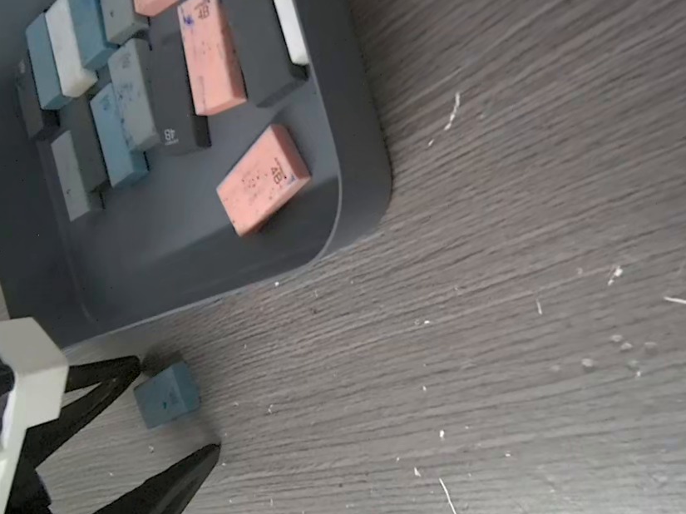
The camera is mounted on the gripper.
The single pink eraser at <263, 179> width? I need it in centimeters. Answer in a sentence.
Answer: The width of the single pink eraser at <263, 179> is 2.9 centimeters.
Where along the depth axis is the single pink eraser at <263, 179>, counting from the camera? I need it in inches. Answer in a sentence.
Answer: Seen from the camera, the single pink eraser at <263, 179> lies at a depth of 9.3 inches.
